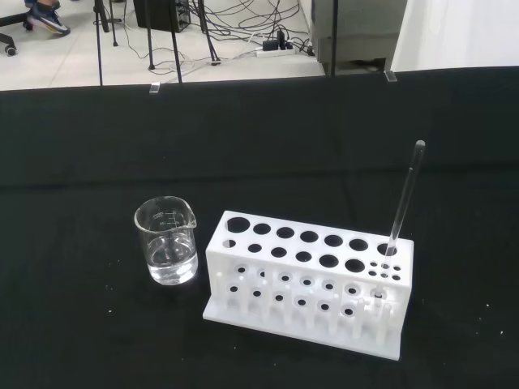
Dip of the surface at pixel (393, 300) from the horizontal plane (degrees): 88
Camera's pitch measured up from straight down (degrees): 50
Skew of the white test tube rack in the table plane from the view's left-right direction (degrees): 16
